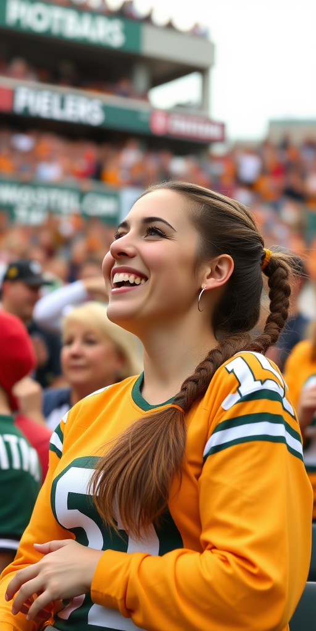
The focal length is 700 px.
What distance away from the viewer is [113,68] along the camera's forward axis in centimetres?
1873

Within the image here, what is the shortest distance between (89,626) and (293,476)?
506 millimetres

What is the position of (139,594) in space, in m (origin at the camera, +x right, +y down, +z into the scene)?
(-0.03, 0.49, 1.22)

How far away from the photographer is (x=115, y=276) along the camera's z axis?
1.61 metres

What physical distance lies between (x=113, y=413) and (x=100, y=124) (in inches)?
562

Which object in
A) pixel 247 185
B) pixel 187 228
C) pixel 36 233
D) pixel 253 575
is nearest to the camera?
pixel 253 575

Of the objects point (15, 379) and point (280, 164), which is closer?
point (15, 379)

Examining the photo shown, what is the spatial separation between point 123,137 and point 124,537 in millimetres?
15995

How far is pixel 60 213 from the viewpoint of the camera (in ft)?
35.6

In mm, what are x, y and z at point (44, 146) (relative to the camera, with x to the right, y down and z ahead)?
(-2228, -3314, 13633)

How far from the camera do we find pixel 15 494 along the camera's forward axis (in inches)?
86.7

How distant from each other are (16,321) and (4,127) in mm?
13626

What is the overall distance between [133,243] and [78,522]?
2.04 feet

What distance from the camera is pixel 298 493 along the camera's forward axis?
4.33ft

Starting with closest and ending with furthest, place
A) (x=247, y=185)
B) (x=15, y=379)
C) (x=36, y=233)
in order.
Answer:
(x=15, y=379)
(x=36, y=233)
(x=247, y=185)

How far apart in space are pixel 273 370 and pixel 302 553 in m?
0.35

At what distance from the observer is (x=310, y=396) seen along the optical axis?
2549mm

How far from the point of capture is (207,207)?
1629 millimetres

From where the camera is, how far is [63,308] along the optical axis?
4.53m

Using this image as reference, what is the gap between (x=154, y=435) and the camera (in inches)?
53.6

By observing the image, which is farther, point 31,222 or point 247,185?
point 247,185

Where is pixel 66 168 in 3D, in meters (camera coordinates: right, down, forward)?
(-1.76, -2.84, 13.46)

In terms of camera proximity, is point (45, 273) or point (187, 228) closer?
point (187, 228)
